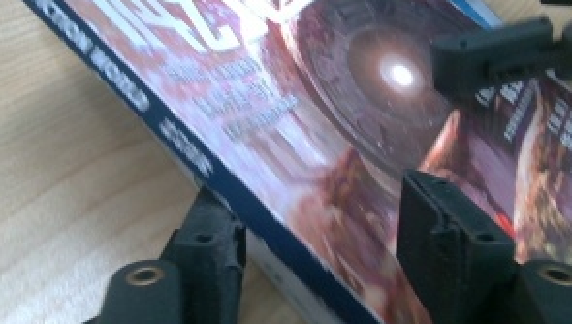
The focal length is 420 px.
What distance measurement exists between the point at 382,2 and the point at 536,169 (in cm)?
9.3

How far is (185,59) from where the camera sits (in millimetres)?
110

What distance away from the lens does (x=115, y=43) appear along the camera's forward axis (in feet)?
0.385

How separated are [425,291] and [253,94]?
0.068m

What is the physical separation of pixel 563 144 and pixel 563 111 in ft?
0.062

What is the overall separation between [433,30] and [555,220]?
0.092 meters

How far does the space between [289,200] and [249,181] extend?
0.011 m

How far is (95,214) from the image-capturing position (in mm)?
131

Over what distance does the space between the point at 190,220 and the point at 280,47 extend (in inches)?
3.43

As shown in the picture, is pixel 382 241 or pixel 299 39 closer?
pixel 382 241

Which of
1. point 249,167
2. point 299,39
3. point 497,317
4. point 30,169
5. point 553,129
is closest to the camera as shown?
point 497,317

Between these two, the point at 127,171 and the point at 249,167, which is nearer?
the point at 249,167

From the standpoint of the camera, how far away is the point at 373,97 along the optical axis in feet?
0.509

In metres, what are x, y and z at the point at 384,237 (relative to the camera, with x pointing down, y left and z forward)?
(0.019, -0.024, 0.104)

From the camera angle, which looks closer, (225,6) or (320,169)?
(320,169)

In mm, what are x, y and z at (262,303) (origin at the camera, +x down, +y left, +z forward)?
(46, 8, 135)

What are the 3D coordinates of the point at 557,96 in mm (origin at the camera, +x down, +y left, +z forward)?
(-29, -121, 189)

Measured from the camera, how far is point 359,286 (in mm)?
91

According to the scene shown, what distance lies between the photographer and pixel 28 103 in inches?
5.53

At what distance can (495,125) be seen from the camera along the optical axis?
168 millimetres

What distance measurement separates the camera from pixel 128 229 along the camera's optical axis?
0.433ft

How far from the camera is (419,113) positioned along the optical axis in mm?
159

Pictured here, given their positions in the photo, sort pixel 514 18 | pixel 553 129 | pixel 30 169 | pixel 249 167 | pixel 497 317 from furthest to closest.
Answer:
pixel 514 18
pixel 553 129
pixel 30 169
pixel 249 167
pixel 497 317
